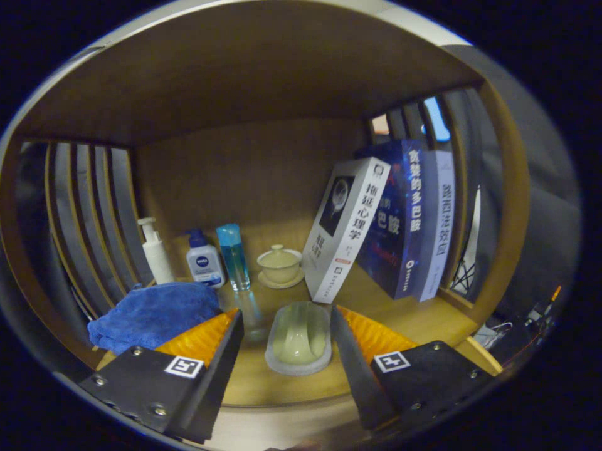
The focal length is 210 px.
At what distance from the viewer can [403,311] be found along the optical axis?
25.3cm

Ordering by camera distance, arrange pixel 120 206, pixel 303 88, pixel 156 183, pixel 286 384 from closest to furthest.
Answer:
pixel 286 384
pixel 303 88
pixel 120 206
pixel 156 183

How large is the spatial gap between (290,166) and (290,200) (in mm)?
82

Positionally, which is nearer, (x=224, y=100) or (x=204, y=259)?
(x=224, y=100)

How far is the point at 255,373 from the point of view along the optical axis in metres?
0.167

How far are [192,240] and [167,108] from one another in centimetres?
27.0

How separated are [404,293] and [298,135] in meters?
0.396

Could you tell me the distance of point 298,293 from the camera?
0.341m

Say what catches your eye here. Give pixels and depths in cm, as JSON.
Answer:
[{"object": "pale green dish", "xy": [298, 338], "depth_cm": 17.7}]

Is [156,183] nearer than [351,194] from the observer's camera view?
No

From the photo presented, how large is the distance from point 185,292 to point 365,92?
45.4 centimetres

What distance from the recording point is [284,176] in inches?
16.26

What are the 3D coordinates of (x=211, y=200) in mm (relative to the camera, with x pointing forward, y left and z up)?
(393, 183, 62)

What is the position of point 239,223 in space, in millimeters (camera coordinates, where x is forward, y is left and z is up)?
(418, 128, 6)

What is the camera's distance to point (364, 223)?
10.77 inches

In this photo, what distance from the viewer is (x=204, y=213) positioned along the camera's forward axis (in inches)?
15.60

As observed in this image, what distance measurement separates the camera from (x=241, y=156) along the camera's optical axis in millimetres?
385

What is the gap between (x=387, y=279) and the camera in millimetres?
307
